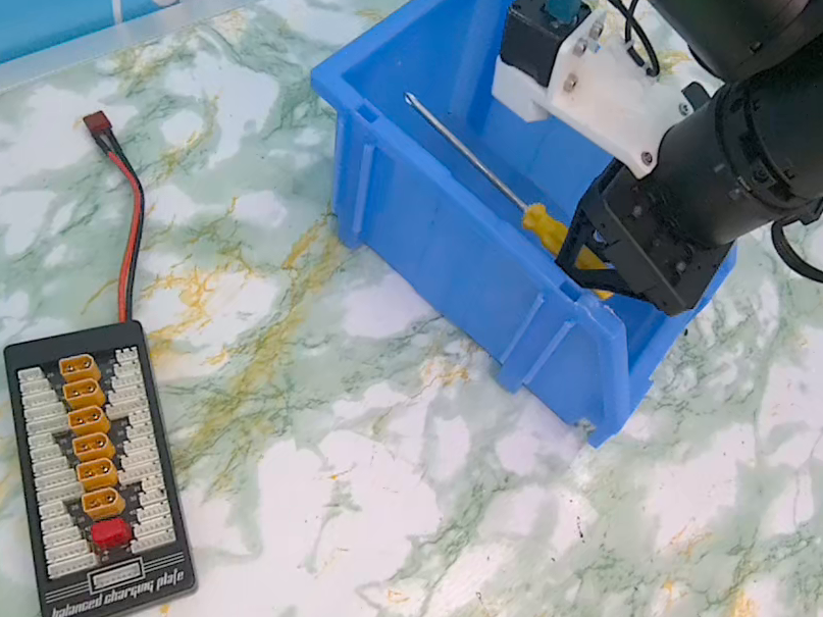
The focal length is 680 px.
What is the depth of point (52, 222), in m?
0.404
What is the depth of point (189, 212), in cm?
43.0
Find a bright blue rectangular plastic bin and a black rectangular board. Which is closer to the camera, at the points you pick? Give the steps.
Bright blue rectangular plastic bin: pixel (572, 346), depth ≈ 36.6 cm
Black rectangular board: pixel (130, 579), depth ≈ 33.2 cm
Comparison: 33.2 < 36.6
Answer: black rectangular board
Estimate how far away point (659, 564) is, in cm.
42.4
